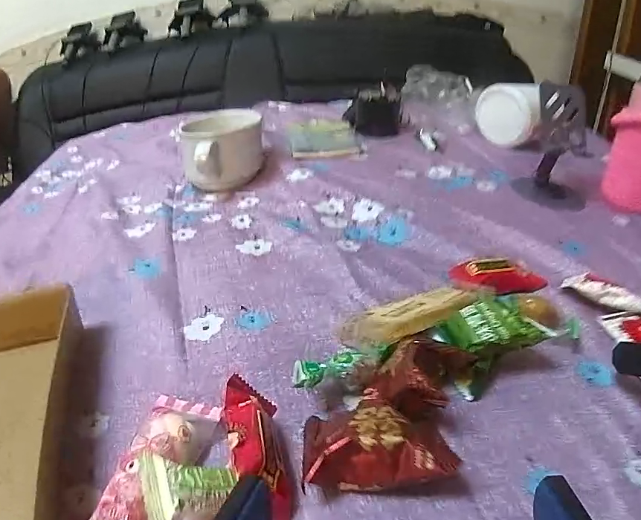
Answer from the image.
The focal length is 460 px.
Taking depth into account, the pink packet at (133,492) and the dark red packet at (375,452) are 0.104 m apart.
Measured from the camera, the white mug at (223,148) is 0.413 m away.
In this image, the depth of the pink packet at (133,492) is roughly 0.161 m.
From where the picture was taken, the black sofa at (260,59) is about 1.375 m away.
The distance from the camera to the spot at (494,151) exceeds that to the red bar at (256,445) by 0.364 m.
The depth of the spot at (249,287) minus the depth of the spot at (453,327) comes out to 0.075 m.
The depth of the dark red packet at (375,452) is 0.168 m.
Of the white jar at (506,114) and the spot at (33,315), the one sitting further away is the white jar at (506,114).
